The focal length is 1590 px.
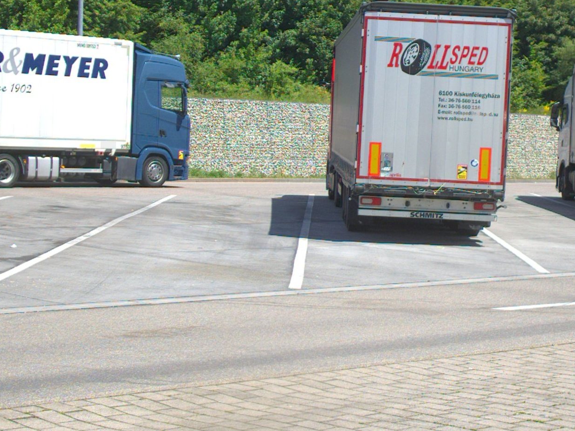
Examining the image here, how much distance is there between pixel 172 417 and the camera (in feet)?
28.1

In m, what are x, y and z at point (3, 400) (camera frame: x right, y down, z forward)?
(-1.72, 1.11, 9.70)

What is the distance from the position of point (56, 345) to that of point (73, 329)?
4.74 feet

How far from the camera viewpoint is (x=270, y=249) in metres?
24.4

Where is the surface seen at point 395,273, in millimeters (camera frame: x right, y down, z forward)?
(1456, 782, 21364)

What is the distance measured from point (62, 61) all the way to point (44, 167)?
9.29 ft

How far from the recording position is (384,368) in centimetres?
1042

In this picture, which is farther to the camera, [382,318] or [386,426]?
[382,318]

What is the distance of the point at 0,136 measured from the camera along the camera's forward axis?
133ft

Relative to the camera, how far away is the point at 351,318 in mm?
15366

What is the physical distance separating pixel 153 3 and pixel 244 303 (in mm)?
40140

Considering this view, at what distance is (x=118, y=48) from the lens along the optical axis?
43102mm

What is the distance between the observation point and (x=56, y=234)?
83.5 ft

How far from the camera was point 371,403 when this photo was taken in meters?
9.19

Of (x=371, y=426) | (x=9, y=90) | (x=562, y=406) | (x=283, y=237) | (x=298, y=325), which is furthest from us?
(x=9, y=90)

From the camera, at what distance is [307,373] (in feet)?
36.2

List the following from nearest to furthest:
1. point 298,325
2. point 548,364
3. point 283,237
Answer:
1. point 548,364
2. point 298,325
3. point 283,237

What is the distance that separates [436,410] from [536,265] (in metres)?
14.9

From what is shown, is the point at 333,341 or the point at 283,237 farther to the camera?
the point at 283,237

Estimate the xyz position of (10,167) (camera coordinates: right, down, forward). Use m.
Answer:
(-7.18, -1.24, 41.43)

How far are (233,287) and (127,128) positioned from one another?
993 inches

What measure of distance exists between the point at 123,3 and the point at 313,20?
935 cm
